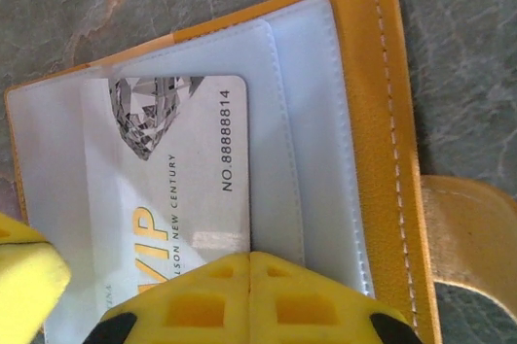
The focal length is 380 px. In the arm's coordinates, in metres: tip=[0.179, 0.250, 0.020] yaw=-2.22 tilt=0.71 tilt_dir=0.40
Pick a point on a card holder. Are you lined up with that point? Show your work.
Card holder: at (377, 93)
Spot straight below the gripper: (268, 262)
Gap right in the picture ~ 0.027 m
Gap up in the picture ~ 0.044 m
Picture right, in the arm's axes = (cos(yaw), sin(yaw)) = (cos(-2.22), sin(-2.22)) = (-0.605, -0.797)
Picture up, in the arm's axes = (-sin(yaw), cos(yaw)) = (0.797, -0.605)
Move = gap right * picture right + gap up * picture up = 0.027 * (-0.605, -0.797) + 0.044 * (0.797, -0.605) = (0.019, -0.048) m
Goal = tip + move = (0.179, 0.250) + (0.019, -0.048) = (0.198, 0.202) m
Length of the move = sqrt(0.019**2 + (-0.048)**2) = 0.052 m
Lined up (within 0.02 m)? 0.052 >= 0.02, so no
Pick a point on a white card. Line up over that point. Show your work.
White card: at (185, 156)
Spot straight below the gripper: (268, 262)
Gap right in the picture ~ -0.021 m
Gap up in the picture ~ 0.027 m
Picture right, in the arm's axes = (cos(yaw), sin(yaw)) = (cos(-2.22), sin(-2.22)) = (-0.605, -0.797)
Picture up, in the arm's axes = (-sin(yaw), cos(yaw)) = (0.797, -0.605)
Move = gap right * picture right + gap up * picture up = -0.021 * (-0.605, -0.797) + 0.027 * (0.797, -0.605) = (0.034, 0.000) m
Goal = tip + move = (0.179, 0.250) + (0.034, 0.000) = (0.213, 0.250) m
Length of the move = sqrt(0.034**2 + 0.000**2) = 0.034 m
Already lined up (within 0.02 m)? 0.034 >= 0.02, so no
